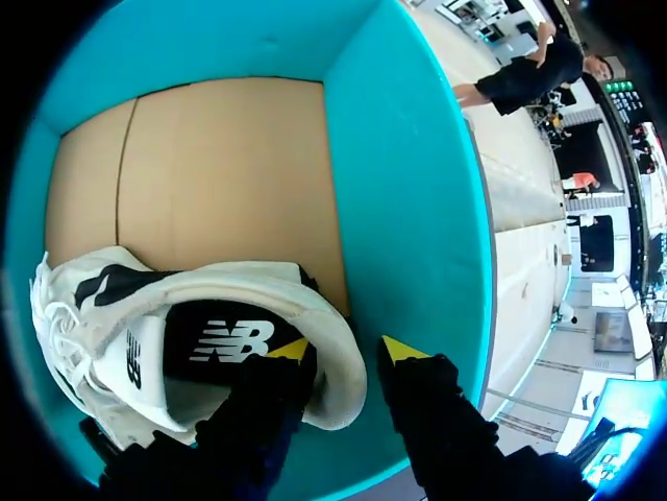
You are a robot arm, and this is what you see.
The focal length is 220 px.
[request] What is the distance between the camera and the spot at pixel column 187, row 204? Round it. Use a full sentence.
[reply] The estimated depth of the spot at pixel column 187, row 204 from the camera is 0.14 m.
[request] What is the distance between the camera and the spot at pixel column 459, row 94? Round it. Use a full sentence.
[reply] The estimated depth of the spot at pixel column 459, row 94 from the camera is 1.17 m.
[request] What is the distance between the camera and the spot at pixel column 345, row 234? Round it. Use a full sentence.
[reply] The estimated depth of the spot at pixel column 345, row 234 from the camera is 0.19 m.
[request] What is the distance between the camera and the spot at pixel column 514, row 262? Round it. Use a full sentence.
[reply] The estimated depth of the spot at pixel column 514, row 262 from the camera is 2.02 m.
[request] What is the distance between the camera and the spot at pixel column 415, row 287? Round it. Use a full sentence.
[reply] The estimated depth of the spot at pixel column 415, row 287 from the camera is 0.12 m.
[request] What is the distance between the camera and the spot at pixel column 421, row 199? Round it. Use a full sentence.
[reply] The estimated depth of the spot at pixel column 421, row 199 from the camera is 0.11 m.
